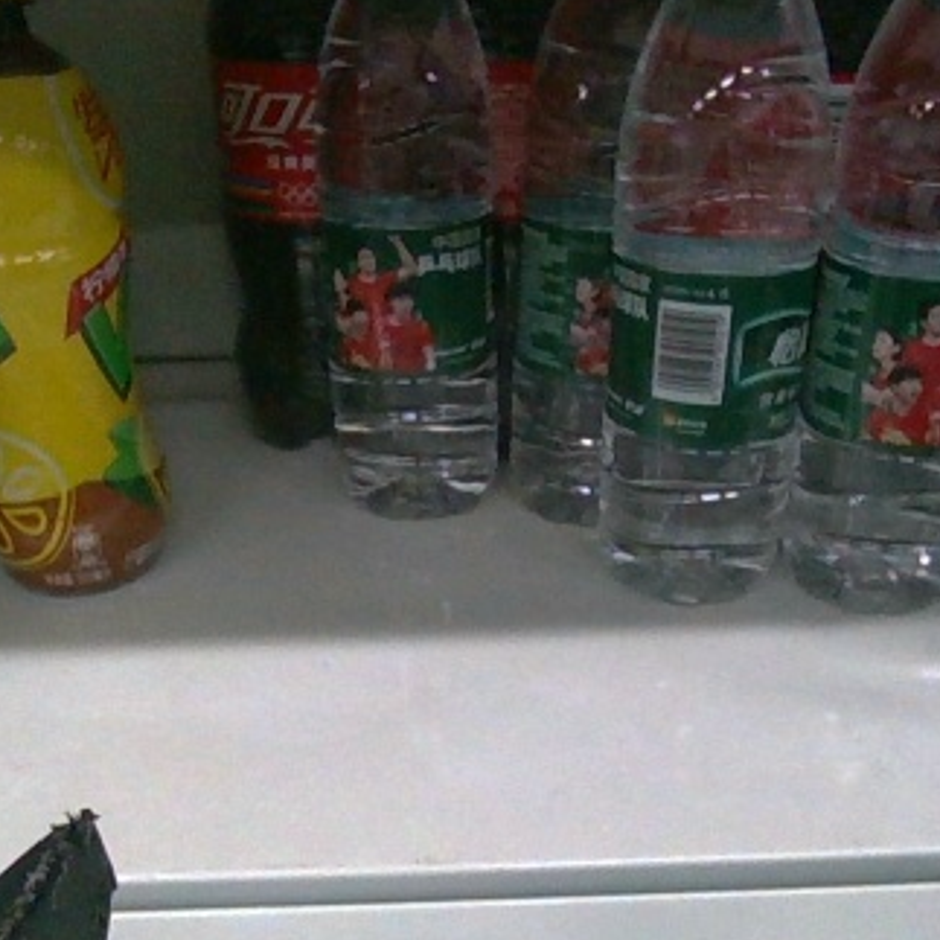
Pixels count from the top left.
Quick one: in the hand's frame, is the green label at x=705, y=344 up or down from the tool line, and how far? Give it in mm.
Down by 41 mm.
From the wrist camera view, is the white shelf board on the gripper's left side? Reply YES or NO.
YES.
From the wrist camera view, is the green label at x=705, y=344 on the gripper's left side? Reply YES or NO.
NO.
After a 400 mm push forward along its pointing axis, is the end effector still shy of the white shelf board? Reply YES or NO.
NO.
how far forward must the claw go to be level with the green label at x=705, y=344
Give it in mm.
269 mm.
